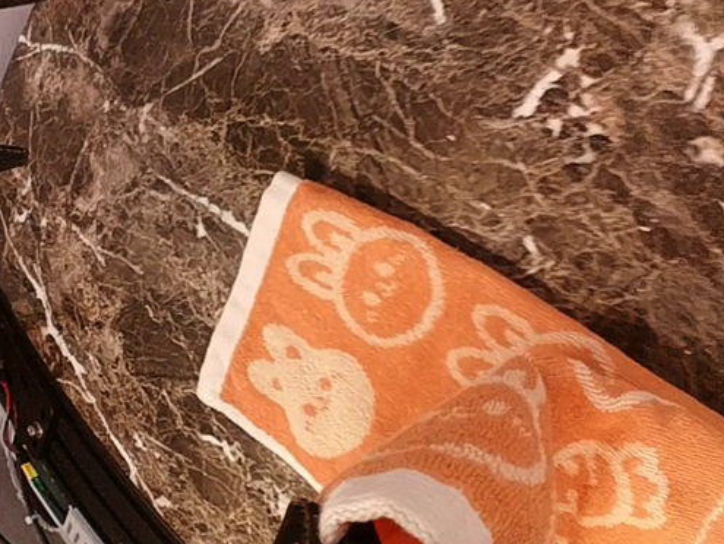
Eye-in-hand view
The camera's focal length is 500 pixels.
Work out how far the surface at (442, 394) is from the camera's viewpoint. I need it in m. 0.195
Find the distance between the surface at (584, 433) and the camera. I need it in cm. 15.2
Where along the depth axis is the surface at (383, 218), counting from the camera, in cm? 19.8
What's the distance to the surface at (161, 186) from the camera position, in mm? 265
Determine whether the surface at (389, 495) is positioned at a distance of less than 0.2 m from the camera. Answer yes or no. Yes.
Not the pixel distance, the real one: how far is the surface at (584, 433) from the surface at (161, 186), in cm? 24.3
